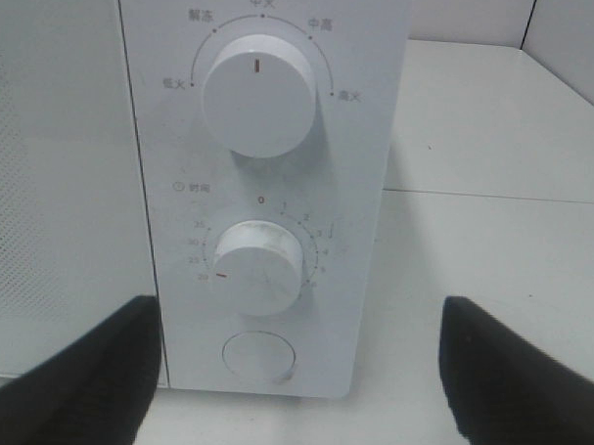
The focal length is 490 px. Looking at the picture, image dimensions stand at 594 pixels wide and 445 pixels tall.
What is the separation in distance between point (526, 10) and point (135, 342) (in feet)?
3.431

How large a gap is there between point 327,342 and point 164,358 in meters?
0.081

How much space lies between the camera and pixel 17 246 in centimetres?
21.3

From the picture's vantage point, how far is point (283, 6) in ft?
0.505

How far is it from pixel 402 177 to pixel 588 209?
177 mm

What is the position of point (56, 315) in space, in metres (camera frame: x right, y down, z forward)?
(-0.113, 0.043, 0.235)

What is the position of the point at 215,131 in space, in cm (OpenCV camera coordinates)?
(-2.7, -3.0, 16.1)

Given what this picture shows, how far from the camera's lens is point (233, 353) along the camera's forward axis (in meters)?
0.243

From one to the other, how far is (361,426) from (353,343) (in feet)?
0.193

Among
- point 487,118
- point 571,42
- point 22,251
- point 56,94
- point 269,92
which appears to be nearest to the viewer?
point 269,92

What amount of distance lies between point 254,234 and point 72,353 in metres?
0.107

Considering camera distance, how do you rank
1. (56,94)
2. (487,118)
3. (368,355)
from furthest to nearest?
(487,118)
(368,355)
(56,94)

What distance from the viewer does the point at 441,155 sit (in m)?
0.550

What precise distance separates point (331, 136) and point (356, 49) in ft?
0.105

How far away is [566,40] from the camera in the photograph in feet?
2.623

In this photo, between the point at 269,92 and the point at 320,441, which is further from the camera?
the point at 320,441

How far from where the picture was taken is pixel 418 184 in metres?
0.492

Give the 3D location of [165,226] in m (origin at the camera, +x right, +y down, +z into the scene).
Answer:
(-0.054, 0.002, 0.203)

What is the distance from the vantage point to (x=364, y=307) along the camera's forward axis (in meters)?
0.342

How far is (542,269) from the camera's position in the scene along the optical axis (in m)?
0.389

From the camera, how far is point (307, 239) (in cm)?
20.4

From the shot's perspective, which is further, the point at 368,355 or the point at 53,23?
the point at 368,355

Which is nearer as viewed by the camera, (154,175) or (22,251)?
(154,175)
